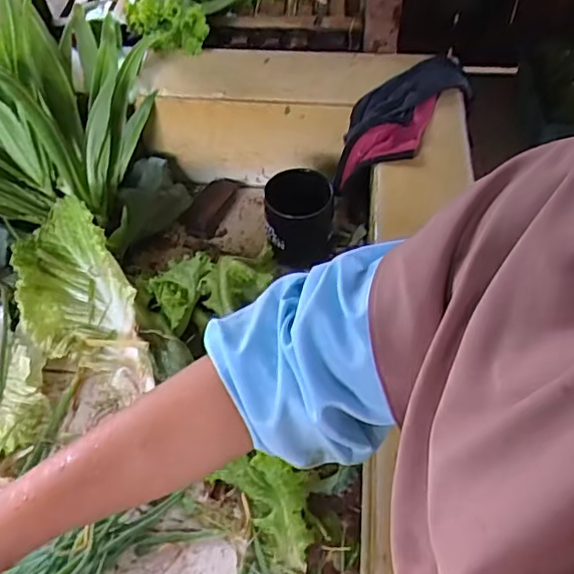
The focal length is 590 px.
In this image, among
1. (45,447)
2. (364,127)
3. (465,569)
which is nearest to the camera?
(465,569)

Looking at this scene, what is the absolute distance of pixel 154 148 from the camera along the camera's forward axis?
30.41 inches

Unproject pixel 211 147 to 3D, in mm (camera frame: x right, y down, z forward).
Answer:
(-97, -180, 760)

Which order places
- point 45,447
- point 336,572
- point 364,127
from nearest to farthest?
point 336,572 < point 45,447 < point 364,127

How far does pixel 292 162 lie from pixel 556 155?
52.5 cm

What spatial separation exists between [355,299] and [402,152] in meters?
0.335

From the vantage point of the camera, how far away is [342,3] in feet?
2.681

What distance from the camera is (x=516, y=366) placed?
24.6 centimetres

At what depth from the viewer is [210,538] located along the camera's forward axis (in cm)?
53.2

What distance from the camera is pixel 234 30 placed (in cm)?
74.4

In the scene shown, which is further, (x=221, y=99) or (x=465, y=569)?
(x=221, y=99)

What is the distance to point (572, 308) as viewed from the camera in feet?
0.758

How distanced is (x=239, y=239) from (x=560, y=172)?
0.529m

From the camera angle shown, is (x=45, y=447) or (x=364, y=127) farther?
(x=364, y=127)

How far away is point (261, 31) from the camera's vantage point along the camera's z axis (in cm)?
74.7

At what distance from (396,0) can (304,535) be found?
578mm

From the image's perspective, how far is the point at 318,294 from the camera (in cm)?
34.0

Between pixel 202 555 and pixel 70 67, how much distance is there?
557 mm

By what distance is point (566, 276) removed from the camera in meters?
0.232

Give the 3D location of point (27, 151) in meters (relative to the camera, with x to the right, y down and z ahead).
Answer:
(-0.303, -0.159, 0.692)

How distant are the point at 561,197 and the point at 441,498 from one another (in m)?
0.137

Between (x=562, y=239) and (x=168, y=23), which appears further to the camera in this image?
(x=168, y=23)

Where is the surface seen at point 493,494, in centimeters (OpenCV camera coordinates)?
(7.9, 7.9, 22.7)
